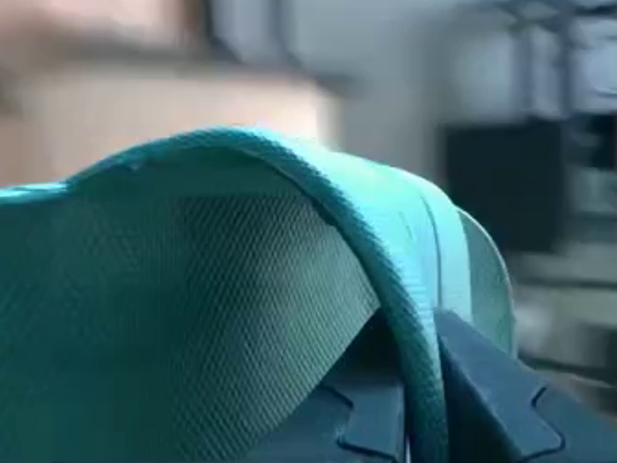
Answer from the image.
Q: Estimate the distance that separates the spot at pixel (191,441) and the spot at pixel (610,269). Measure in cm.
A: 341.3 cm.
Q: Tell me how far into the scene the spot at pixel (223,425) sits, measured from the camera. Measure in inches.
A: 5.2 in.
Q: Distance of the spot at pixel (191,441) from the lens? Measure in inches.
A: 5.2 in.
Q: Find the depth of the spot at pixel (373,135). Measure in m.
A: 2.327 m.
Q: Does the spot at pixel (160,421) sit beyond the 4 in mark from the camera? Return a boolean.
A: True
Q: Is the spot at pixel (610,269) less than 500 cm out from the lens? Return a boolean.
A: True
